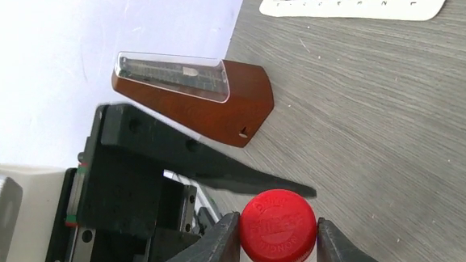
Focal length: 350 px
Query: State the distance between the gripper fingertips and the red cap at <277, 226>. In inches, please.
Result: ~0.6in.
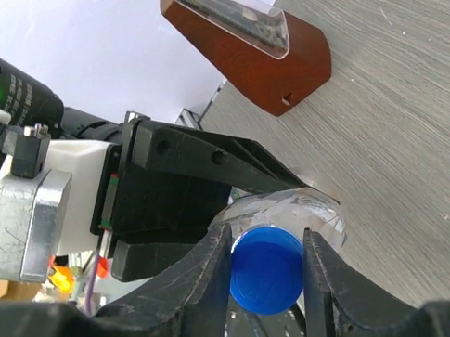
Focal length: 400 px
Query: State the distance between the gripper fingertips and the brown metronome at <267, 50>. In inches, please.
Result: ~14.0in.
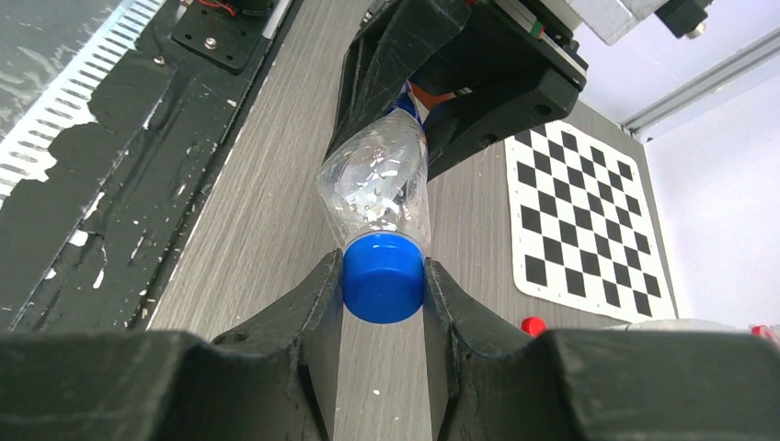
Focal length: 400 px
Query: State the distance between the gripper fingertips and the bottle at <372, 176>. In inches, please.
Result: ~1.6in.
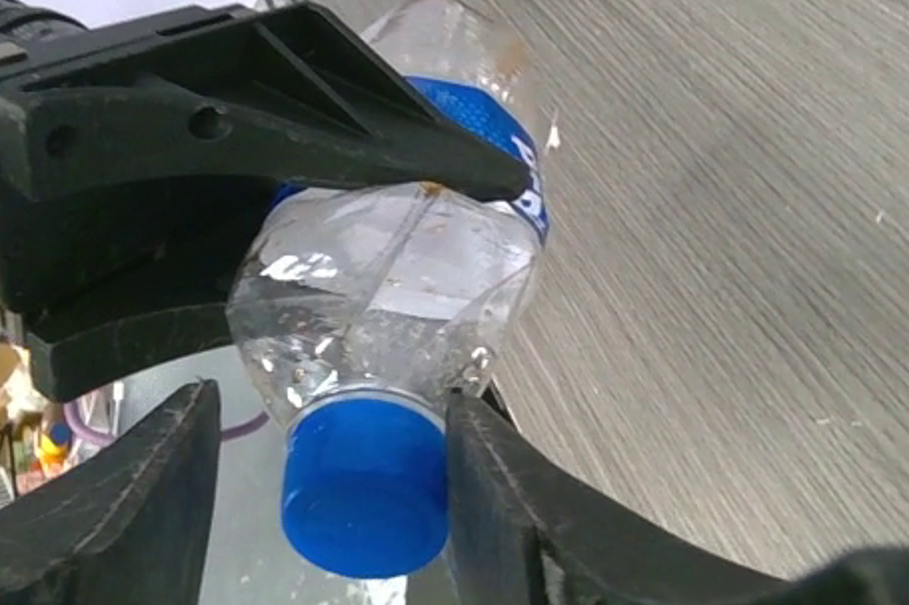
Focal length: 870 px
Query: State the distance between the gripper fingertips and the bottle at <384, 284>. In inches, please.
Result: ~1.5in.
